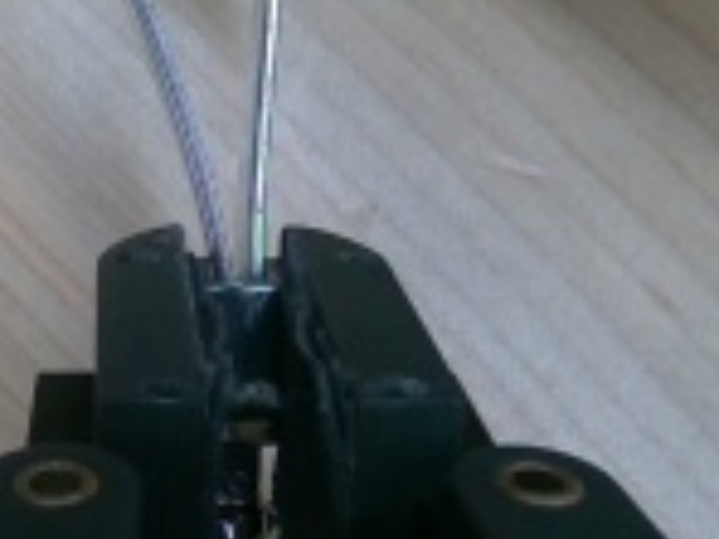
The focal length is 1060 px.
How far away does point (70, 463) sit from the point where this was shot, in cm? About 7.1 cm
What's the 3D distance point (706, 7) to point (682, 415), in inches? About 2.3 in
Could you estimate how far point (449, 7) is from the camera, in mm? About 155 mm
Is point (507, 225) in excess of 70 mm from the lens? Yep
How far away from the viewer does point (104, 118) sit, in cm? About 14.5 cm
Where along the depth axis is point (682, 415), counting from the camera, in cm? About 14.8 cm
